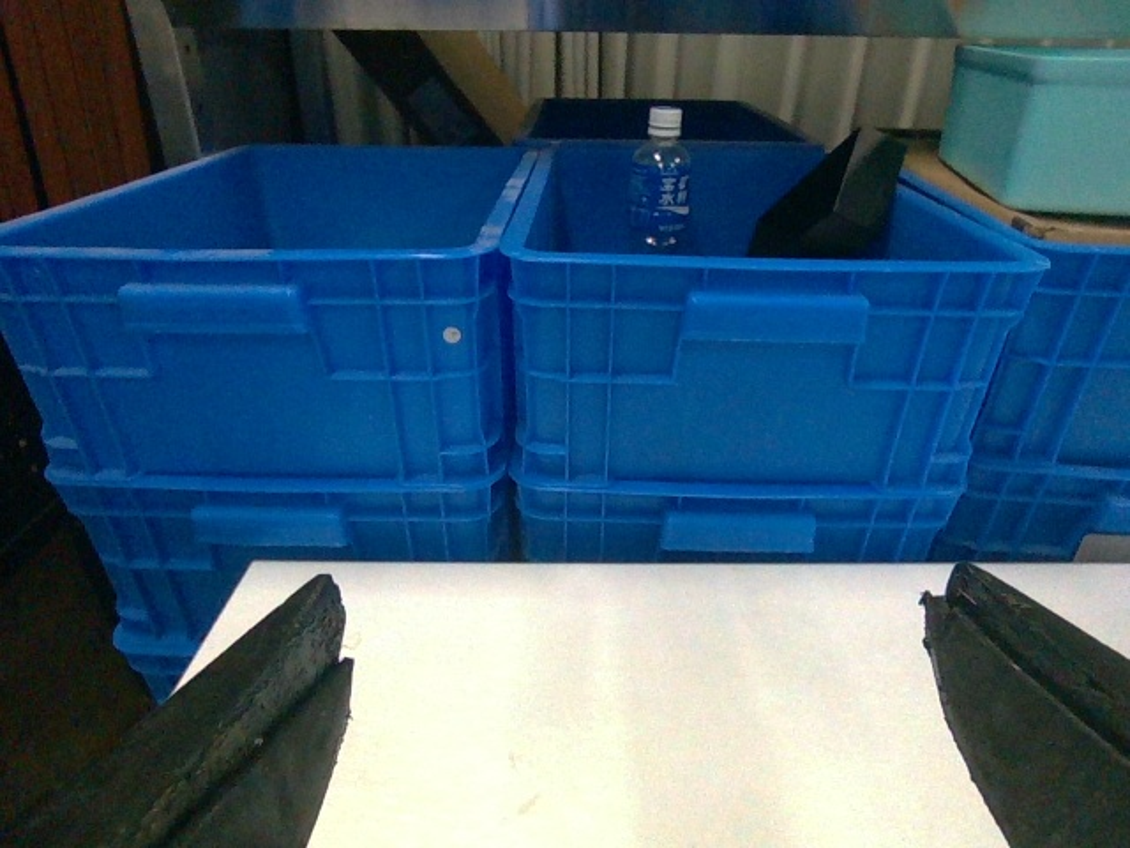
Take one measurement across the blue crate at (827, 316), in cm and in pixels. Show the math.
Actual size ~ 29.7 cm
Opposite edges: (514, 310), (1016, 320)
Size in the image = sqrt((1016 - 514)**2 + (320 - 310)**2) = 502 px
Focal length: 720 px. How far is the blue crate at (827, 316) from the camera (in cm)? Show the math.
Depth = focal length * actual size / size in the image = 720 * 29.7 / 502 = 42.6 cm
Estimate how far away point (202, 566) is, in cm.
51.3
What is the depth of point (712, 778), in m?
0.35
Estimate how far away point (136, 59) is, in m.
0.69
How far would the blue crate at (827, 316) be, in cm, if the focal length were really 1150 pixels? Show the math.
Depth = focal length * actual size / size in the image = 1150 * 29.7 / 502 = 68.0 cm
